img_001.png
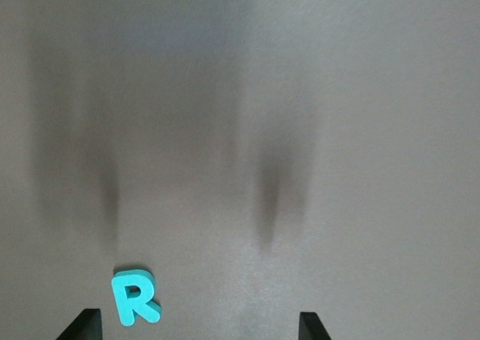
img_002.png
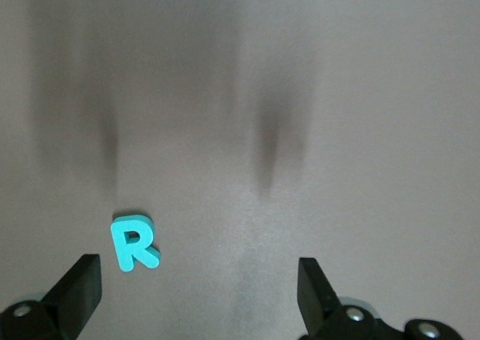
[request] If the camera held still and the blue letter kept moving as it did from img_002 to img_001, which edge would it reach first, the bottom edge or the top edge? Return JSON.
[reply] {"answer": "the bottom edge"}
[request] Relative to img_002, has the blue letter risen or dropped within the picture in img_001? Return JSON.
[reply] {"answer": "dropped"}
